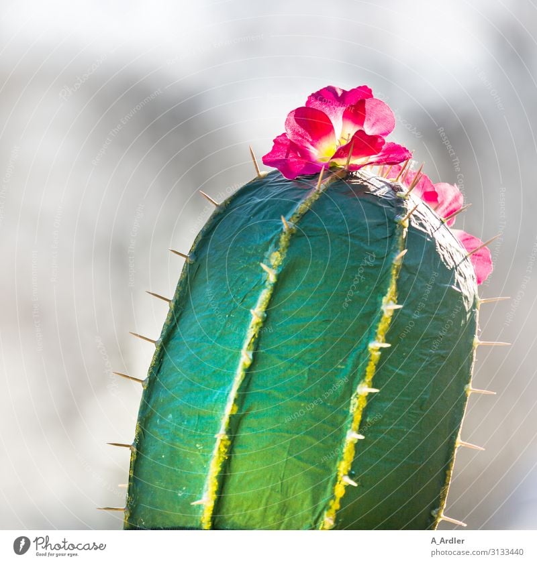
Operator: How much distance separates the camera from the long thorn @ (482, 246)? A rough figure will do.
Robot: It's roughly 17in from the lens.
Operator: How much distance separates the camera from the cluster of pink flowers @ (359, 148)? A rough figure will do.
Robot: It's roughly 16in from the lens.
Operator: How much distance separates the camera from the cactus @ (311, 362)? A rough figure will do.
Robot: It's roughly 15in from the lens.
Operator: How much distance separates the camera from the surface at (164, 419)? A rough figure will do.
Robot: It's roughly 16in from the lens.
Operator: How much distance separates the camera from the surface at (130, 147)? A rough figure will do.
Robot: It's roughly 24in from the lens.
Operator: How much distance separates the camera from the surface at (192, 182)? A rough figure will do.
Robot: It's roughly 23in from the lens.
